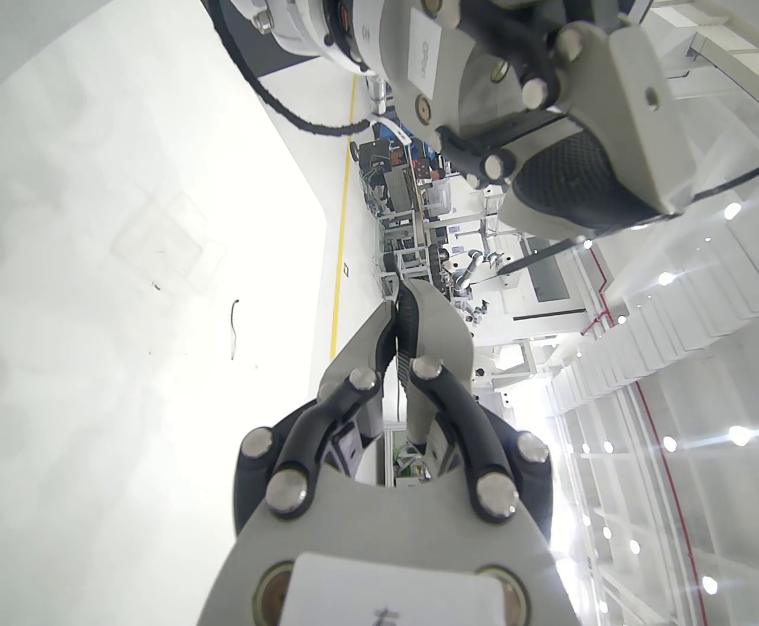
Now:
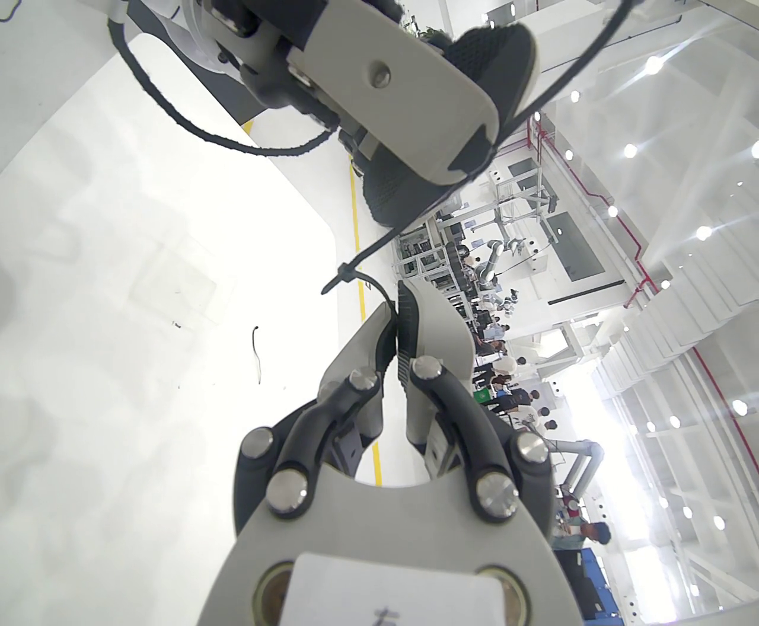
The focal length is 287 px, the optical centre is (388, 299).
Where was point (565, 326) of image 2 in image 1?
[524, 343]
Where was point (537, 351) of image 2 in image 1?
[495, 362]
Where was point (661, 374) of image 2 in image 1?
[603, 402]
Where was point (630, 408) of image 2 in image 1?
[569, 428]
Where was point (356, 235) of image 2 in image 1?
[342, 221]
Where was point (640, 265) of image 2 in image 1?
[602, 298]
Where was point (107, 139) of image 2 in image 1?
[112, 74]
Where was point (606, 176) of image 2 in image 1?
hidden
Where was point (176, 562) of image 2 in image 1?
[126, 533]
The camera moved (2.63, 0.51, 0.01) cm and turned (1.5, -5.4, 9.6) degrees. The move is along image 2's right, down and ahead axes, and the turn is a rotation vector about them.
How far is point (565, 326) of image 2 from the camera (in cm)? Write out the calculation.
In image 1: (524, 343)
Lens distortion: small
Without the rotation = (524, 343) rotated by (-1.5, 5.4, -9.6) degrees = (566, 326)
Parallax in x = 566 - 565 = 1 px, too small to triangulate
Estimated depth ~ 571.3 cm
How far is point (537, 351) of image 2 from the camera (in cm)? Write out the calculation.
In image 1: (495, 362)
Lens distortion: small
Without the rotation = (495, 362) rotated by (-1.5, 5.4, -9.6) degrees = (538, 351)
Parallax in x = 538 - 537 = 1 px, too small to triangulate
Estimated depth ~ 583.4 cm
